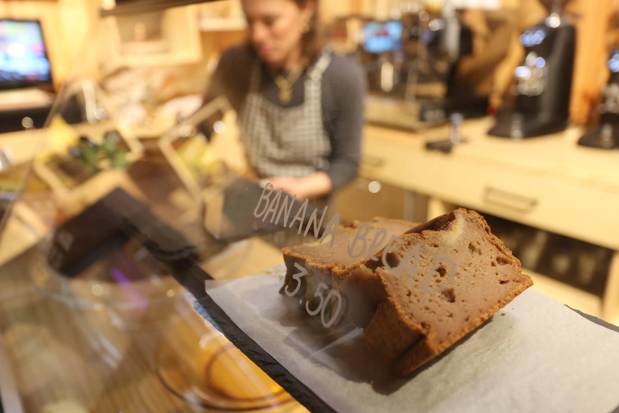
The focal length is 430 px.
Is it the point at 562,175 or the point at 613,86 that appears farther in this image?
the point at 613,86

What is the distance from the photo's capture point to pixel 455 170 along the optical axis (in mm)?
1316

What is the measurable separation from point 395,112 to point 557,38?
0.61 metres

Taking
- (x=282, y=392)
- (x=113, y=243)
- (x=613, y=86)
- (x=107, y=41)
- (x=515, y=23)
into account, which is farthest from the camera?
(x=515, y=23)

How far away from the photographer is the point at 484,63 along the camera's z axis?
1.96 meters

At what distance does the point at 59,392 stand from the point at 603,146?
1.39m

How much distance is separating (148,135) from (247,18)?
396 millimetres

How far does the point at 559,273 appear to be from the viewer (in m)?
0.49

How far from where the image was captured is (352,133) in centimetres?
54

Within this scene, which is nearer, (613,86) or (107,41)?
(107,41)

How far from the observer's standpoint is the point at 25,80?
2512mm

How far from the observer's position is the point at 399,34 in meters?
1.90

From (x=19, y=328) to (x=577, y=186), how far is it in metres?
1.36

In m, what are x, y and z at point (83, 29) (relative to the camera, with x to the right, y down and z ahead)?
(-1.39, -1.08, 2.62)

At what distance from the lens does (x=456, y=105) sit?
1.77 m

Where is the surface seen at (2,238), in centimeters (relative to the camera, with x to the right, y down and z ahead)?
(-76, 8, 106)

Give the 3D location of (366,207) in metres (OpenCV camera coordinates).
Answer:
(0.07, 0.00, 0.51)

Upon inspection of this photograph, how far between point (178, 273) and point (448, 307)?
39cm

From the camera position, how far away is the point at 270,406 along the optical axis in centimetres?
58

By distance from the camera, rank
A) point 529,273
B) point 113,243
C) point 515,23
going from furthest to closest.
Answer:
point 515,23 → point 113,243 → point 529,273

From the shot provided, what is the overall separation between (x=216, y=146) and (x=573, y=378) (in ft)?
3.01

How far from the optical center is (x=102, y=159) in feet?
3.32

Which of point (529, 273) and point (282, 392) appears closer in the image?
point (529, 273)
